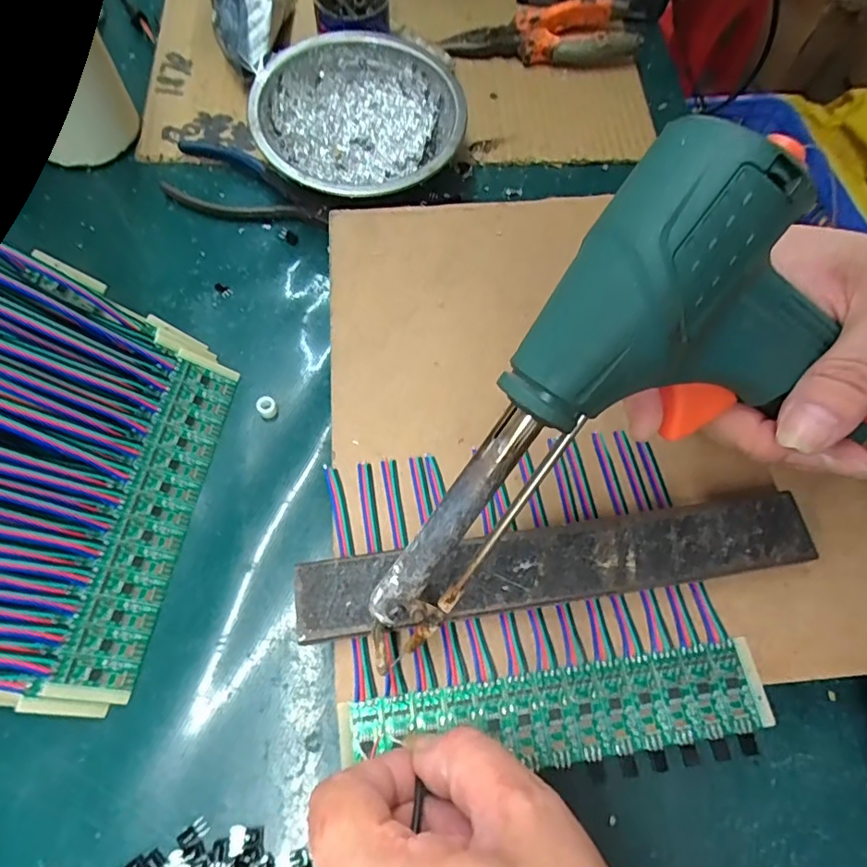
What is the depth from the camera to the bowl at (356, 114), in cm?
33.6
